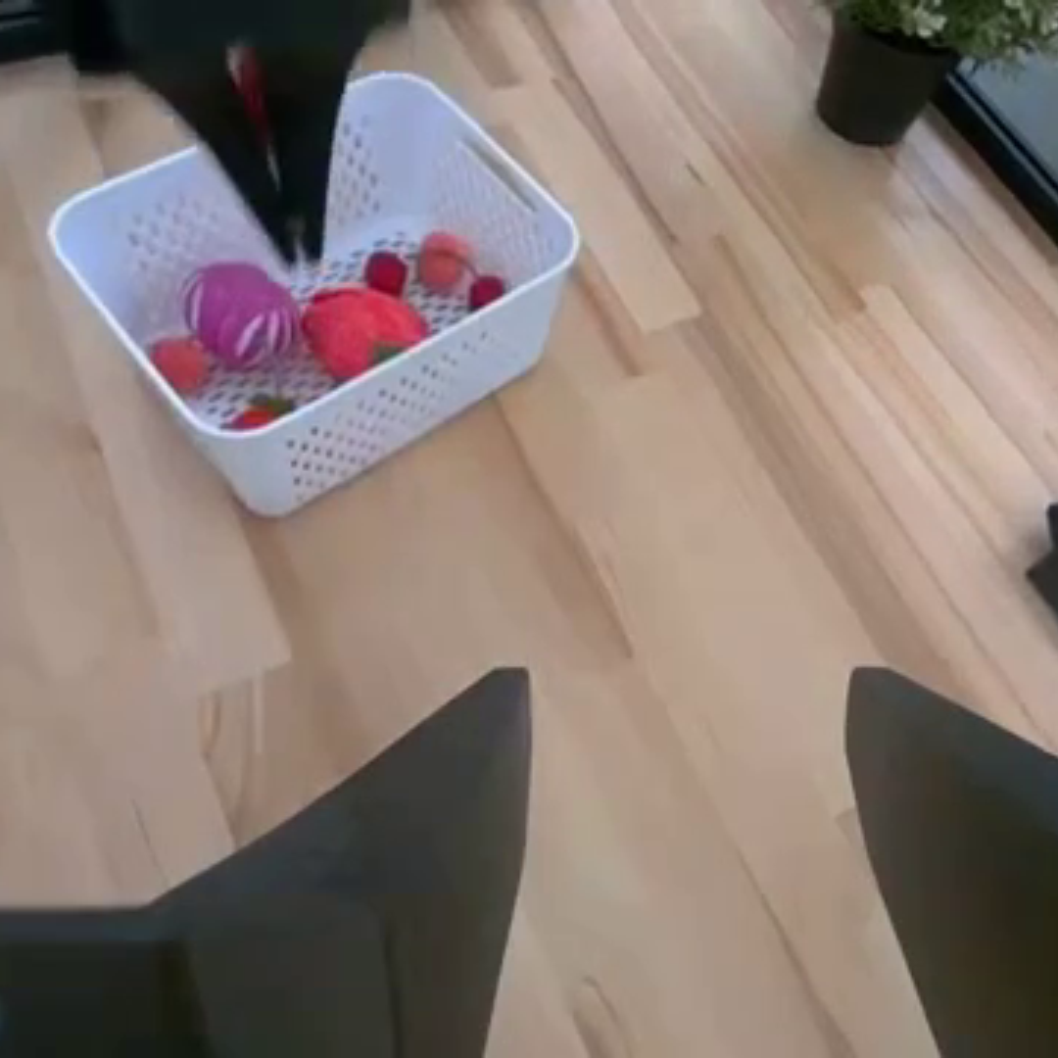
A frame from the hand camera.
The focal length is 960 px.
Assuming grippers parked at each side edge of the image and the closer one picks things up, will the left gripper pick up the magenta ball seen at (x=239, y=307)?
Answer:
Yes.
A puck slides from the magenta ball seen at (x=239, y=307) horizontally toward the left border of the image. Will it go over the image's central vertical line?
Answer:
No.
